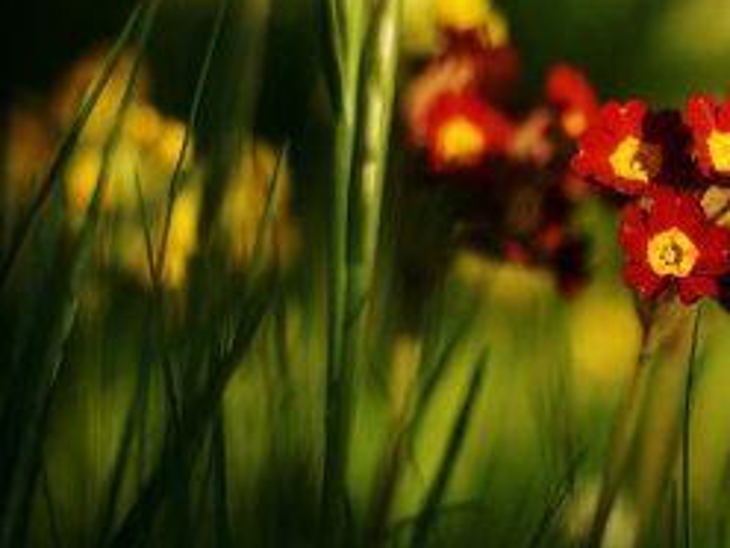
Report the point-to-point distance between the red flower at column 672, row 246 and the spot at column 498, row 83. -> 0.096 meters
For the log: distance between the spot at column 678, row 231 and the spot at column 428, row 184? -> 0.088 meters
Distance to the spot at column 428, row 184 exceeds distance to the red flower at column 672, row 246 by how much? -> 0.071 meters
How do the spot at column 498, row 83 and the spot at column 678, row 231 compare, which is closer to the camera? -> The spot at column 678, row 231
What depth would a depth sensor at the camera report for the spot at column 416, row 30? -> 0.561 meters
